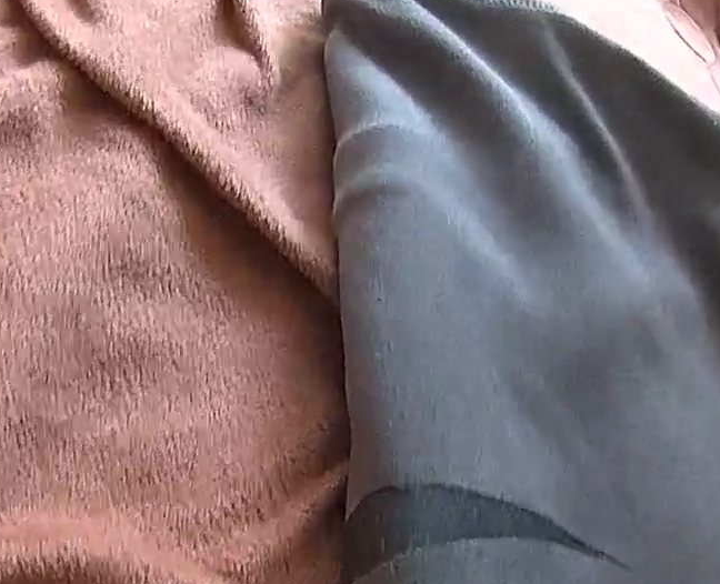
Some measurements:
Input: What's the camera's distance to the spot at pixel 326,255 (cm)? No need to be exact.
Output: It's 18 cm away.
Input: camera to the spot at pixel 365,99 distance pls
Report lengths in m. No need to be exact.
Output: Roughly 0.19 m.
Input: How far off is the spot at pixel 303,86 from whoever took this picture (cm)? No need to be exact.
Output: The camera is 21 cm from the spot at pixel 303,86.
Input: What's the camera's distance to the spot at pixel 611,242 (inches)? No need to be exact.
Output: 8 in, roughly.
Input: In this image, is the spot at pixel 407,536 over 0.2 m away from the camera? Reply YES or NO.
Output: NO.
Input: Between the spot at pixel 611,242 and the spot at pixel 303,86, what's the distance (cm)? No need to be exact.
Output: They're about 11 cm apart.
